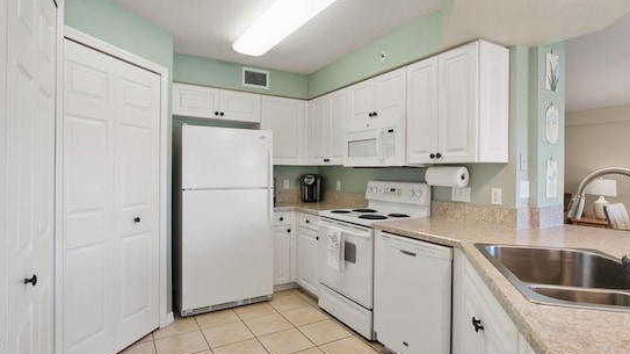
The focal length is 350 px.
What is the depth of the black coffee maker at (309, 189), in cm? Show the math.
Edges: (311, 173), (311, 202)
True span ≈ 34.8 cm
Apparent span = 202 - 173 = 29 px
Distance from the camera = focal length · true span / apparent span = 350 · 34.8 / 29 = 420.0 cm
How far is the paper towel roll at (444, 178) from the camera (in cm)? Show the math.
Edges: (424, 176), (469, 177)
True span ≈ 32.9 cm
Apparent span = √((469 - 424)² + (177 - 176)²) = 45 px
Distance from the camera = focal length · true span / apparent span = 350 · 32.9 / 45 = 255.9 cm
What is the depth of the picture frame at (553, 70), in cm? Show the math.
Edges: (551, 50), (551, 91)
True span ≈ 29.4 cm
Apparent span = 91 - 50 = 41 px
Distance from the camera = focal length · true span / apparent span = 350 · 29.4 / 41 = 251.0 cm
